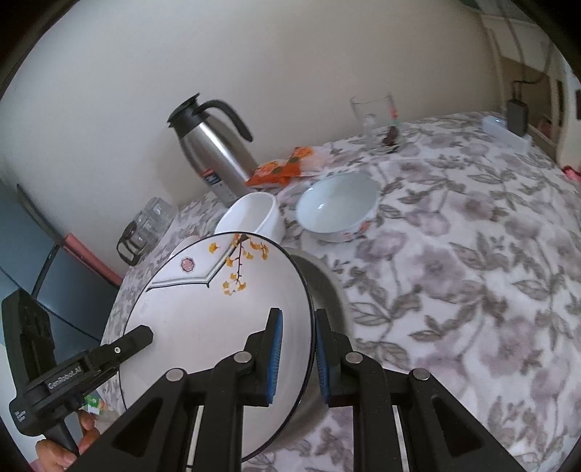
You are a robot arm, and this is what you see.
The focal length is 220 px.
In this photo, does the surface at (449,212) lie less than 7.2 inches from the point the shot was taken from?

Nope

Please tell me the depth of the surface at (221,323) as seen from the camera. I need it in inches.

6.7 inches

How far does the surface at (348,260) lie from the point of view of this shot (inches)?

11.1 inches

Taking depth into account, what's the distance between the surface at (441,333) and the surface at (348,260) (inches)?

5.8 inches

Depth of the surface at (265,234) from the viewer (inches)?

12.6 inches

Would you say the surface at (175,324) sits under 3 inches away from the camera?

Nope

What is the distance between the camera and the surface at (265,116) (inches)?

19.1 inches

